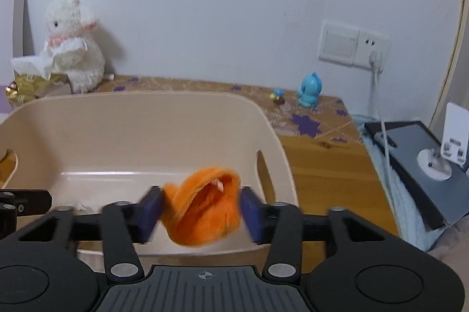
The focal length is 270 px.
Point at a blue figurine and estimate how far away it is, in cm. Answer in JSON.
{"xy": [309, 91], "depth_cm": 52.0}
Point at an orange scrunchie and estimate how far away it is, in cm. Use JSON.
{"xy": [203, 212], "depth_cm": 13.7}
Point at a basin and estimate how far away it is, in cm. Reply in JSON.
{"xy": [135, 95], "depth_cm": 30.1}
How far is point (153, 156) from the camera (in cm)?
34.2
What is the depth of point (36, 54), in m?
0.672
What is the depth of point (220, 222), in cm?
13.5
